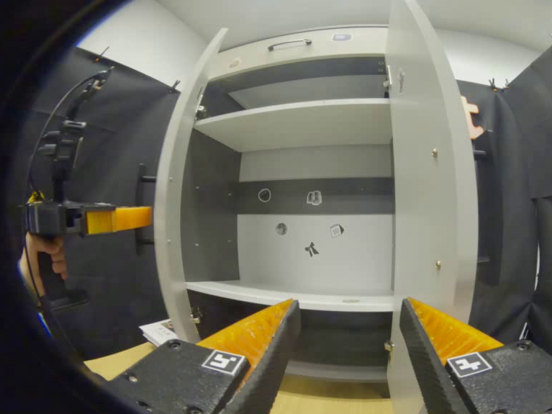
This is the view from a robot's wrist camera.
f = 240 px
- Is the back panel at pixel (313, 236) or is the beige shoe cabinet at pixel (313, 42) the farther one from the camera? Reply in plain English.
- The more distant is the back panel.
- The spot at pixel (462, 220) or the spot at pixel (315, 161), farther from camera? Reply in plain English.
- Farther: the spot at pixel (315, 161)
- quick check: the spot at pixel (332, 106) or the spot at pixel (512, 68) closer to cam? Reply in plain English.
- Pretty sure it's the spot at pixel (332, 106).
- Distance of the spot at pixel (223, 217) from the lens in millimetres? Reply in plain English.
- 725 mm or so.
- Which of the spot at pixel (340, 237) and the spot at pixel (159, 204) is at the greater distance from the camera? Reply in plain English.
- The spot at pixel (340, 237), it's more distant.
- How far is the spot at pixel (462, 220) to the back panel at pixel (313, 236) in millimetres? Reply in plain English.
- They're about 616 mm apart.
